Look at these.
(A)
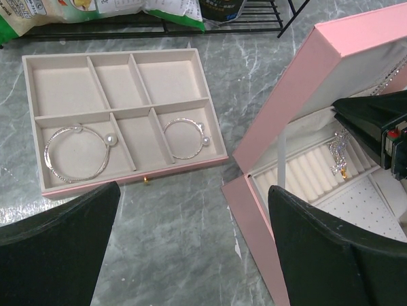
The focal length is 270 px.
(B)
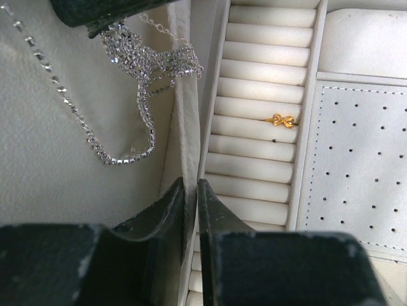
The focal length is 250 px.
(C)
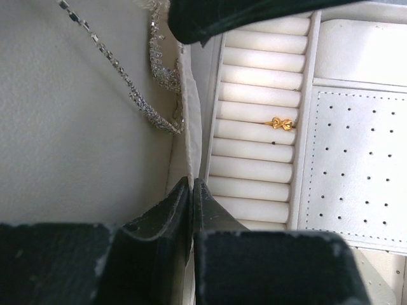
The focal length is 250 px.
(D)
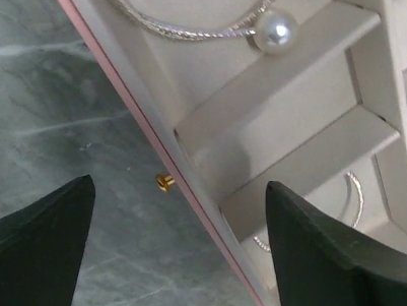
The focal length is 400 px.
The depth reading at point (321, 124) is 174 mm.
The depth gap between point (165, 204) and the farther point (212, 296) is 43 mm.
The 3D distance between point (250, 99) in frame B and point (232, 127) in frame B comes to 23 mm.
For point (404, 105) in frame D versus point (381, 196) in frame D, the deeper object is point (381, 196) in frame D.
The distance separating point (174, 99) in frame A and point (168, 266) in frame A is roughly 222 mm.
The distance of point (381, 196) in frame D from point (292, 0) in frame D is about 122 mm.
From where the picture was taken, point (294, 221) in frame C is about 163 mm away.
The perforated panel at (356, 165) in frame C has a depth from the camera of 166 mm.
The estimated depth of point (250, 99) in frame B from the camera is 169 mm.
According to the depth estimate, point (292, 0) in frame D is 140 mm from the camera.
